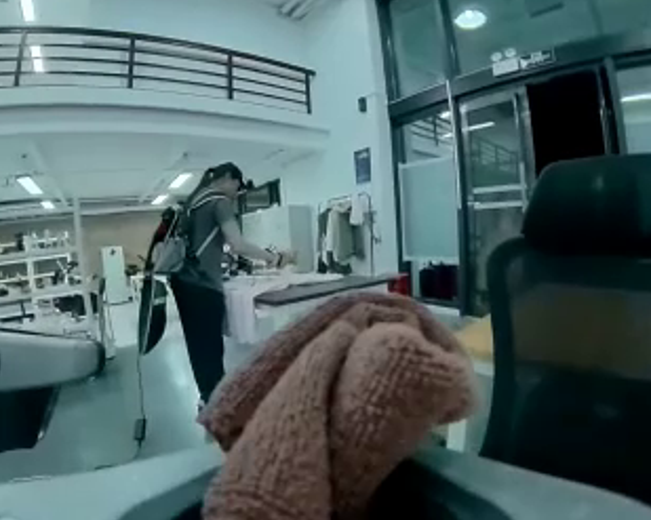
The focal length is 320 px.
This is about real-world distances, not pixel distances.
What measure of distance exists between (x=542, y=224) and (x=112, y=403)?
2.521 m

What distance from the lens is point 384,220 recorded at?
12.525 feet

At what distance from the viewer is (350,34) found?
3.872m

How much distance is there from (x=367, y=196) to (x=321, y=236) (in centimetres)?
86.9

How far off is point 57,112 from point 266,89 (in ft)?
8.631

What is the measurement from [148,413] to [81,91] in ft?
10.155

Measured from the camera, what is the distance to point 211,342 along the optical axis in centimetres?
156.6

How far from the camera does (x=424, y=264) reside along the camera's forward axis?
3.917m

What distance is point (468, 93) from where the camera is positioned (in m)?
3.055

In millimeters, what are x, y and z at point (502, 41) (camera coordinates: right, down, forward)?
(1834, -2312, 2755)

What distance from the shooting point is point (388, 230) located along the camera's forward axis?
386.8 cm

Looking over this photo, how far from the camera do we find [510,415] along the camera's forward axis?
1.677 ft

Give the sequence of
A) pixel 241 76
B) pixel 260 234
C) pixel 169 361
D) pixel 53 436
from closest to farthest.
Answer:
pixel 53 436, pixel 169 361, pixel 241 76, pixel 260 234

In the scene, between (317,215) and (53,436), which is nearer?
(53,436)

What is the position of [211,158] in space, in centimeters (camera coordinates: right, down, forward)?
(-174.8, -157.2, 469.1)

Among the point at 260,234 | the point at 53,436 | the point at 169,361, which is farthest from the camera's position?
the point at 260,234

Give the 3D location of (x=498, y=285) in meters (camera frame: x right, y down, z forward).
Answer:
(0.342, 0.047, 0.586)

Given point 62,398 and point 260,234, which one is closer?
point 62,398

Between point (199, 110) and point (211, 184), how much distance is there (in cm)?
224.7

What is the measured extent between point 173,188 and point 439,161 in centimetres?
459.6

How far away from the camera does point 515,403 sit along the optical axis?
51.2cm

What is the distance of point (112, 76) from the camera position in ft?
9.617

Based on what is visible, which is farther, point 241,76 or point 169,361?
point 241,76
